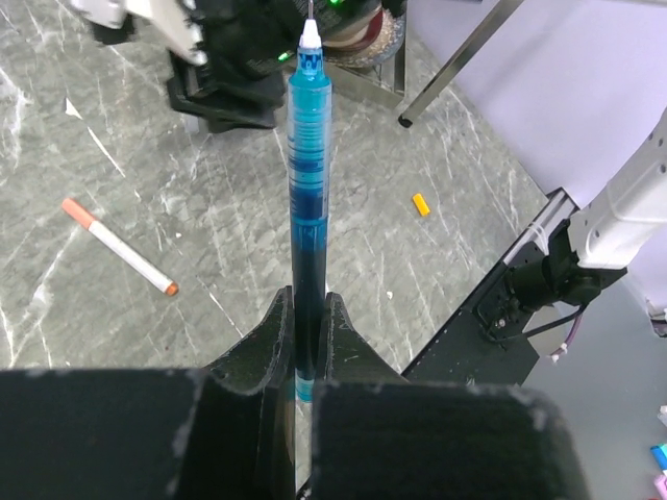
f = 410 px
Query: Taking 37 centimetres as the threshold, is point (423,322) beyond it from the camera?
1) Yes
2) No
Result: 1)
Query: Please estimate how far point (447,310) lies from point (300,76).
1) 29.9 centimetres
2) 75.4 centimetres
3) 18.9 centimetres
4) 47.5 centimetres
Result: 4)
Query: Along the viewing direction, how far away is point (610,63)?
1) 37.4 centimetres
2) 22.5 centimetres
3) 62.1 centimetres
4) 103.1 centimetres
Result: 3)
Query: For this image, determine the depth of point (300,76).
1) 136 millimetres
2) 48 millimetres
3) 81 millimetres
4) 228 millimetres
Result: 3)
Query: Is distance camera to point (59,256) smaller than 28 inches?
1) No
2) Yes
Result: 2)
